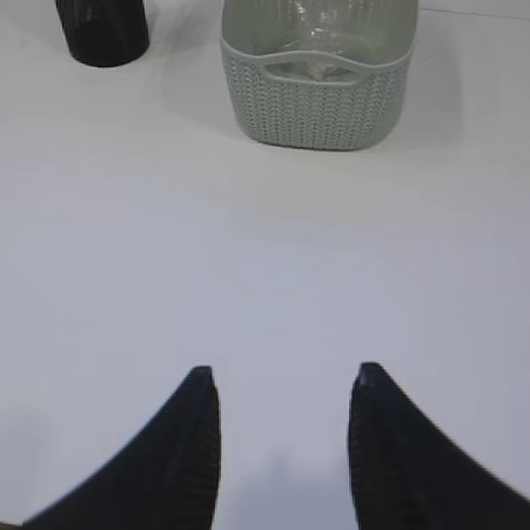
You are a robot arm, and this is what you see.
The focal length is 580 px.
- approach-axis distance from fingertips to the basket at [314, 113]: 0.361 m
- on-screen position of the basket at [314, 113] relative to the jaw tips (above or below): Above
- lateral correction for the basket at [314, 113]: Right
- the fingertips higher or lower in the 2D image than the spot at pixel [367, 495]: Higher
